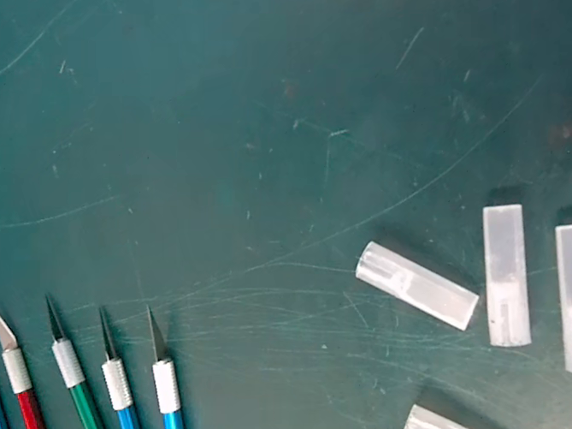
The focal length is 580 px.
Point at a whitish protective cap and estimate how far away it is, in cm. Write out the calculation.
Location: (388, 271)
Opposite edges: (361, 258), (473, 313)
Apparent span = √((473 − 361)² + (313 − 258)²) = 125 px
Real span ≈ 4.0 cm
Distance from the camera = focal length × real span / apparent span = 580 × 4.0 / 125 = 18.6 cm
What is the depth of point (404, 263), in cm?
19.1
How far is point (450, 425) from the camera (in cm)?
19.6
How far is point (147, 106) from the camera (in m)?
0.231
